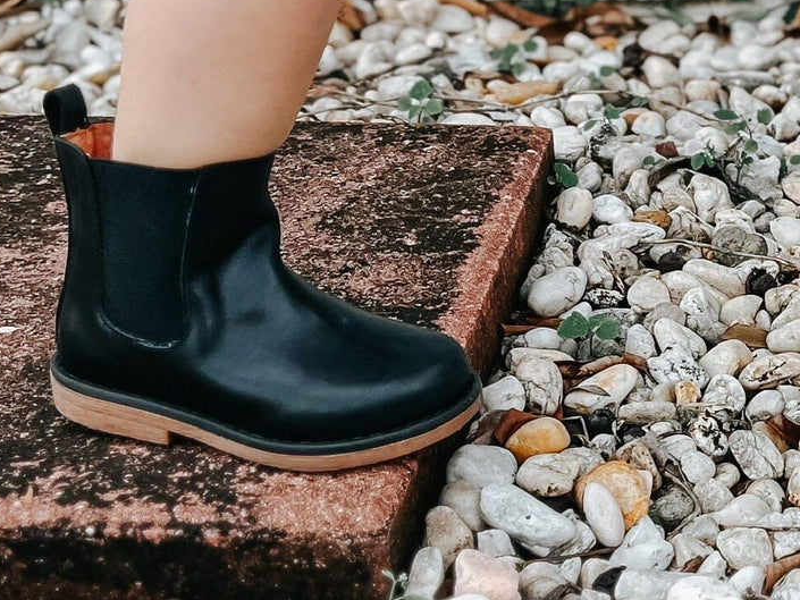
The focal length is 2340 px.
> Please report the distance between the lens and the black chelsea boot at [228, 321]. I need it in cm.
86.3 cm
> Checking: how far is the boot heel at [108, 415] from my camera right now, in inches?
34.8 in
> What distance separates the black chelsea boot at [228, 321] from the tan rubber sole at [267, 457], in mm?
53 mm
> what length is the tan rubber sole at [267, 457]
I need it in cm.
15.1 cm
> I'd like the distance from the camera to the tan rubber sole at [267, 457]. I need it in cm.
87.0 cm
